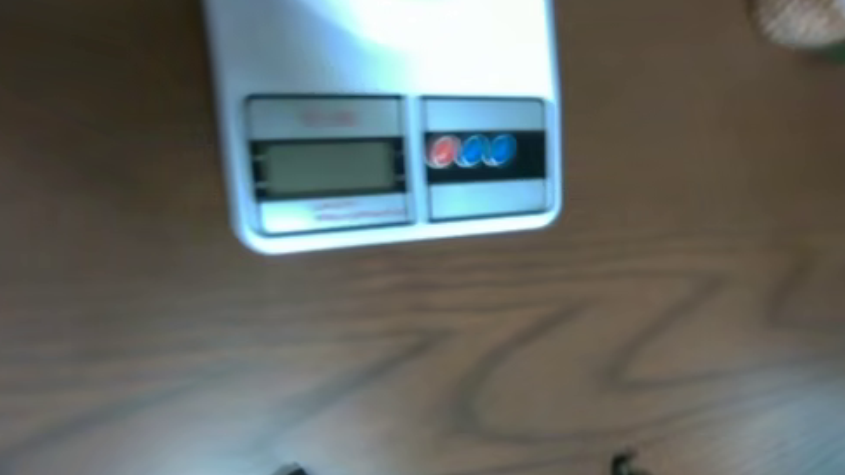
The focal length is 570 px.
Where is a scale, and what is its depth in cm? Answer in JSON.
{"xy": [388, 115], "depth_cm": 24.0}
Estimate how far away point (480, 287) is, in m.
0.286
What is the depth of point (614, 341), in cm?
32.4
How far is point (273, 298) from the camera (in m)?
0.244
